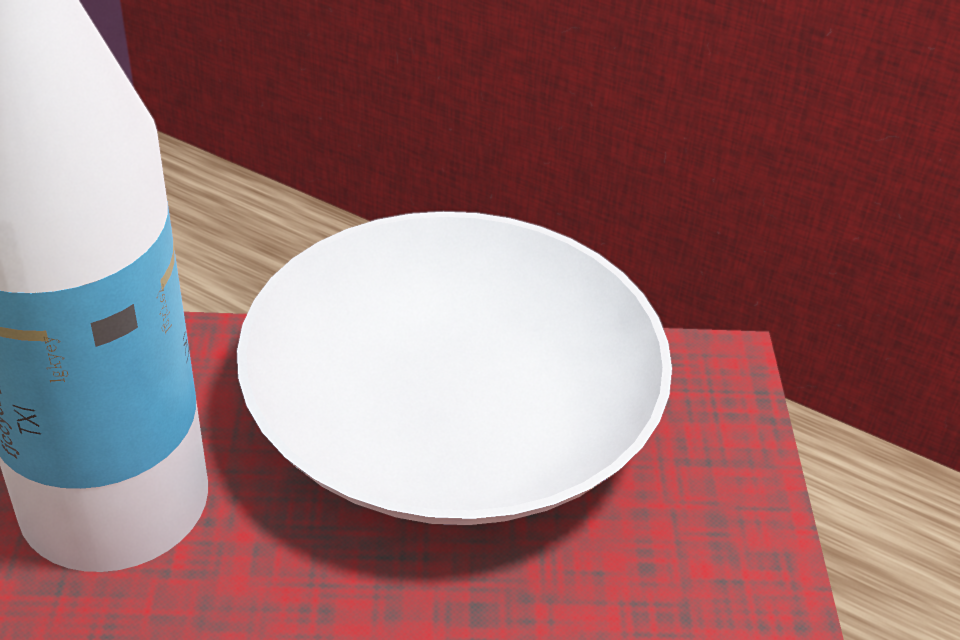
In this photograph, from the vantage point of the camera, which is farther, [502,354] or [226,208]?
[226,208]

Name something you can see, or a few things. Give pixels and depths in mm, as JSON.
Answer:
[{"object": "bowl", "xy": [454, 367], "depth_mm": 460}]

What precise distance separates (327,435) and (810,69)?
468 millimetres

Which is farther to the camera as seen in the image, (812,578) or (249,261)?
(249,261)

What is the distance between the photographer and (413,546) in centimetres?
40.7

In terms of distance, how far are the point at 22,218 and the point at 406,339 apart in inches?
7.47

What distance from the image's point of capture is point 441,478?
422mm

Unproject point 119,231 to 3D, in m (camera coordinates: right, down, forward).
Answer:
(-0.089, -0.022, 0.316)

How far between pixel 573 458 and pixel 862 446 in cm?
10.5

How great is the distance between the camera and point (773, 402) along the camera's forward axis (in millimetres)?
461

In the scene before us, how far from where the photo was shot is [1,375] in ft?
1.11

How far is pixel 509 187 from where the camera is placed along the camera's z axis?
37.85 inches

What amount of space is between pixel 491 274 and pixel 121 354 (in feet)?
0.56

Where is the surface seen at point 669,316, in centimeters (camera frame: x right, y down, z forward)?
(14.1, -0.3, 95.3)

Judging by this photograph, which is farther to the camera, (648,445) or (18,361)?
(648,445)

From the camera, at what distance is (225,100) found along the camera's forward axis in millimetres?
1072

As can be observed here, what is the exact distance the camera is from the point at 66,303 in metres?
0.32

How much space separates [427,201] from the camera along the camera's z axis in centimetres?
101.6
